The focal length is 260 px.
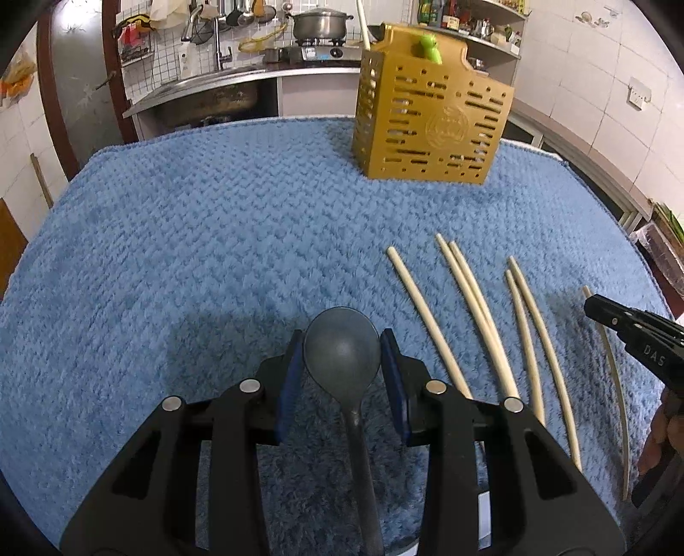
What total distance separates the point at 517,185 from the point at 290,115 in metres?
0.96

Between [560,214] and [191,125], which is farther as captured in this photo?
[191,125]

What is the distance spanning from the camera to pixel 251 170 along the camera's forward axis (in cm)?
25.5

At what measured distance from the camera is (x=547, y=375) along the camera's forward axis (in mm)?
133

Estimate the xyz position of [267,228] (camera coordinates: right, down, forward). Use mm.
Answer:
(-59, -35, 201)

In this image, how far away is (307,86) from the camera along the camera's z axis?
872 mm

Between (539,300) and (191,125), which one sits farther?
(191,125)

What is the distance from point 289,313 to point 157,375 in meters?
0.09

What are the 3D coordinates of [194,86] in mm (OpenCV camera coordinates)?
(-537, -680, 672)

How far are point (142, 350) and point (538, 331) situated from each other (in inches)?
10.86

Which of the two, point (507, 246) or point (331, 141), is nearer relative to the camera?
point (507, 246)

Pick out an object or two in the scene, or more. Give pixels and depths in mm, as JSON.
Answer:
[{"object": "dark spoon", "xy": [344, 364], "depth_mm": 109}]

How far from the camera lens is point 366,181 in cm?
25.3

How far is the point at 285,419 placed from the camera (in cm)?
6.9

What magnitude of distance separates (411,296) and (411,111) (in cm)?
16.7

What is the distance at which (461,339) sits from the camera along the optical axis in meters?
0.15

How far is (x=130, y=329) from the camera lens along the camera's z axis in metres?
0.13

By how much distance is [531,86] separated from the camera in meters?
1.01
